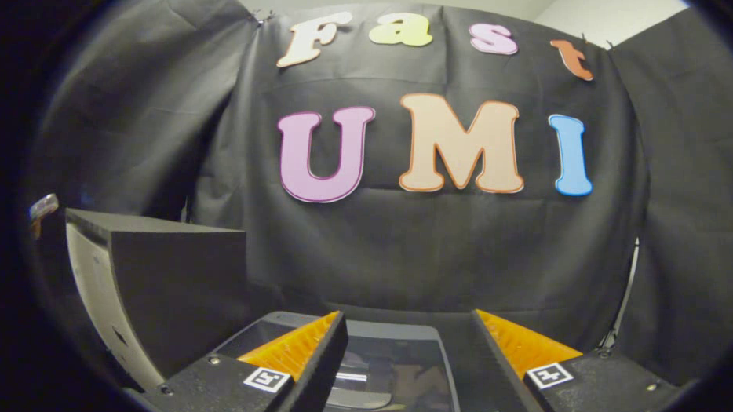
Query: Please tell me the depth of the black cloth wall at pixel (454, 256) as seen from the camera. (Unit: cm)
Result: 59.9
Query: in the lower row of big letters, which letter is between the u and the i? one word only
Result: m
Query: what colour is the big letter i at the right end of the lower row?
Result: the letter i is blue.
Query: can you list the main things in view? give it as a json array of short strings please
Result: ["black cloth backdrop", "colourful cut-out letters", "dark box-shaped object", "gripper fingers", "black and white square markers", "grey object with a shiny dark top"]
